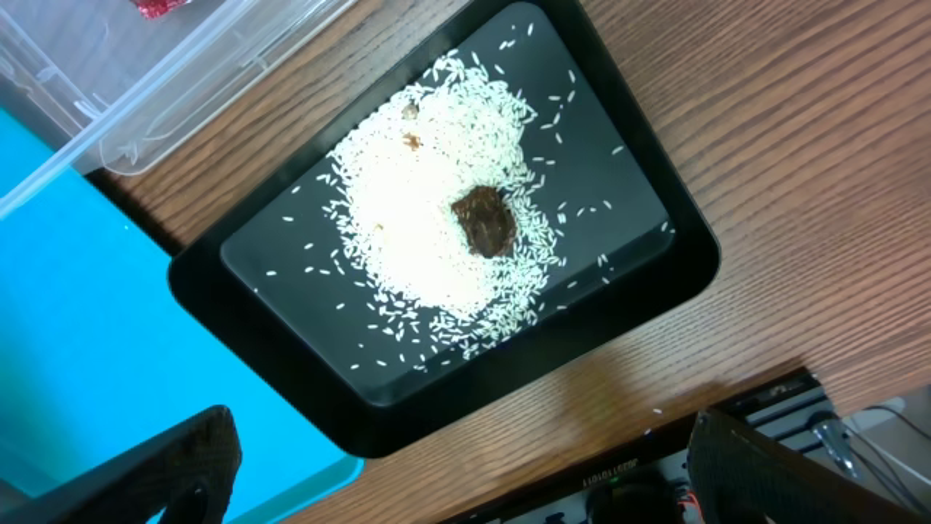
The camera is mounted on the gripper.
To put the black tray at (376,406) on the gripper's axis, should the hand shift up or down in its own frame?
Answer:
Shift down.
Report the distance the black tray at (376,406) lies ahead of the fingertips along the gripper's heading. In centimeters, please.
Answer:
Estimated 20.6 centimeters.
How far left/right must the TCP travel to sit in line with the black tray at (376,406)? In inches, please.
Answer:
2.6 inches to the left, roughly.
